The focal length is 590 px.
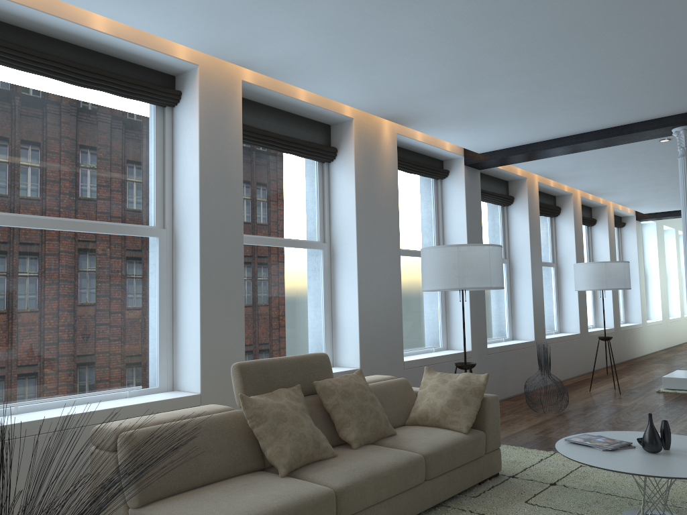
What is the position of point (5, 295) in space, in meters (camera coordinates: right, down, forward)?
(-1.99, 0.22, 3.50)

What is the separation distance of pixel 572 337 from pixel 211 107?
7.34m

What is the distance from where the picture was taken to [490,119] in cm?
572

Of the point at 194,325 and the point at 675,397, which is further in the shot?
the point at 675,397

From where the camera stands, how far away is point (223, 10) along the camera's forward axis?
3473 mm

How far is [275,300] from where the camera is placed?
16.8 ft

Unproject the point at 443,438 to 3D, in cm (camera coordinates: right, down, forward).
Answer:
(65, 117, 383)

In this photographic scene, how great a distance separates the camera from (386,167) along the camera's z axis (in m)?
5.93

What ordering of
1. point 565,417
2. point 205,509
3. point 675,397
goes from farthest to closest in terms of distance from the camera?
point 675,397 → point 565,417 → point 205,509

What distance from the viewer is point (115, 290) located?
4020 millimetres

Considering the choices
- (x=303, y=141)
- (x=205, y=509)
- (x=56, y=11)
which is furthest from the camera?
(x=303, y=141)

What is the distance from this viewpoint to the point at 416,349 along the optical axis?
6.64 meters

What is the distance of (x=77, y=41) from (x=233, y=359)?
2.37 metres

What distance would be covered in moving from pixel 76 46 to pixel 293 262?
7.89 ft

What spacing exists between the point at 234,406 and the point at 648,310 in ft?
42.0

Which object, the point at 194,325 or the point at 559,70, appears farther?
the point at 559,70

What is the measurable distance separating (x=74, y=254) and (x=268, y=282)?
168 centimetres

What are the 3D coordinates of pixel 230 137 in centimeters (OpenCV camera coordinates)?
(-84, -90, 444)

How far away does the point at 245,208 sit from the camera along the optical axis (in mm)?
4995

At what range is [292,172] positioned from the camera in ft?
17.9

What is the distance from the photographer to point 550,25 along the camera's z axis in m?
3.76

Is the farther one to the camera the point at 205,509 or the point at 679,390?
the point at 679,390

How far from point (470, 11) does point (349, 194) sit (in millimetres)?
2322
